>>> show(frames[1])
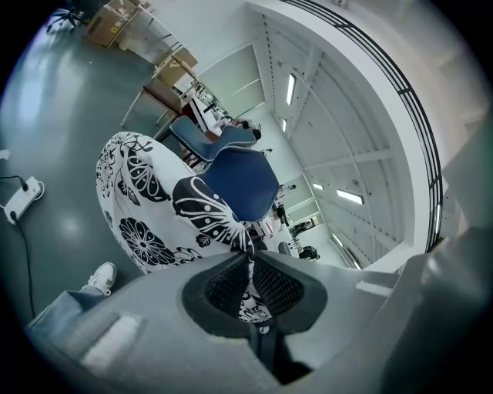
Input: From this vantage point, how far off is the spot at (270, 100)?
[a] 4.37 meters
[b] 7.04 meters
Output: a
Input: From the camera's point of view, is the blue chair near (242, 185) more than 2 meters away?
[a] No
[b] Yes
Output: a
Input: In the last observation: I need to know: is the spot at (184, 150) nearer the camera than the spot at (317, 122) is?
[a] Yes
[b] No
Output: a
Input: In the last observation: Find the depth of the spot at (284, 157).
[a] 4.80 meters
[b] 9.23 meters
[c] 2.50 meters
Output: a
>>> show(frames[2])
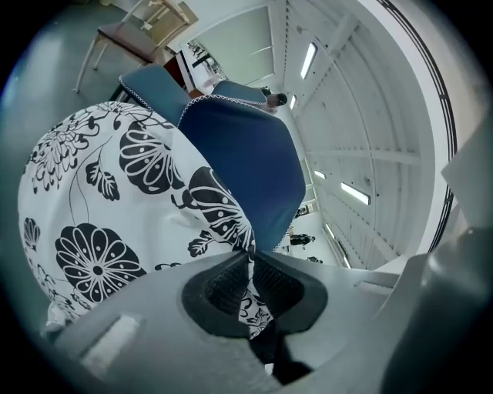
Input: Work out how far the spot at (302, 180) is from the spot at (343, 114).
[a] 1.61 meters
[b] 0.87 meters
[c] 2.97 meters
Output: c
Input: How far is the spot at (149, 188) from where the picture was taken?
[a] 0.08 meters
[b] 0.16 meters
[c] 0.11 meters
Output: c
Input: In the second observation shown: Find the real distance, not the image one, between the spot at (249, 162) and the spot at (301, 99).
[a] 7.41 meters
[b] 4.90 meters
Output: b
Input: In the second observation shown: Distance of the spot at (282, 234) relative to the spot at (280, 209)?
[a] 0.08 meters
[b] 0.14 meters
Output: a
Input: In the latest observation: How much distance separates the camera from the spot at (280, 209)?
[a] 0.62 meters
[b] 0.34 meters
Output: b
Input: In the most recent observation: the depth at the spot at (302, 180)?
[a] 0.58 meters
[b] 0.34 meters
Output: b
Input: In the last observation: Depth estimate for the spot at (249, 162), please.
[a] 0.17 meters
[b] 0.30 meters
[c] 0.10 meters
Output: b
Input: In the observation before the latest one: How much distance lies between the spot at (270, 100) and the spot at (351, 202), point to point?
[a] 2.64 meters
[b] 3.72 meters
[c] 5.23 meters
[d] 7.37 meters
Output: c
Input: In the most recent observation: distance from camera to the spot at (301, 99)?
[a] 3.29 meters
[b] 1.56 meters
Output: a
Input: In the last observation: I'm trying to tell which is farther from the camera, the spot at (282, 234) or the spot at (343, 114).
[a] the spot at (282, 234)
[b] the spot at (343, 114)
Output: b
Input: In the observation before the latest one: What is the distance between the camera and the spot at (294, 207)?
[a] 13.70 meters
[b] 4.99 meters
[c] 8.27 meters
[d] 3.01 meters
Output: b
